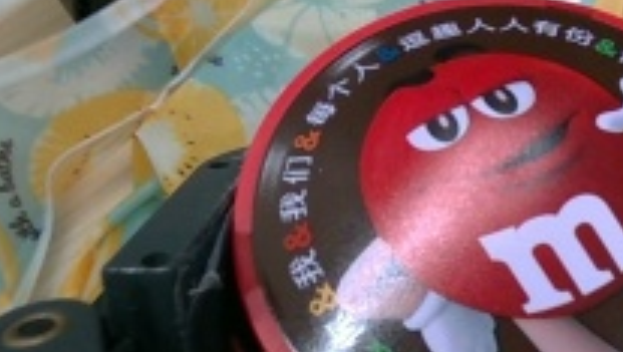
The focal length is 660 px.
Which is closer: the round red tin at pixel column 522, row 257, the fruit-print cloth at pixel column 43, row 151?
the round red tin
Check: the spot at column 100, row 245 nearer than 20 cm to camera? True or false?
true
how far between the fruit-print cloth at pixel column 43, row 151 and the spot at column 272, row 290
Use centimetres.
12.6 cm
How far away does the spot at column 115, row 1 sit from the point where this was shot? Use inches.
8.0 in
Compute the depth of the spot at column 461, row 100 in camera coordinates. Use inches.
3.3 in
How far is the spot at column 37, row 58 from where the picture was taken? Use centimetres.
17.9 cm
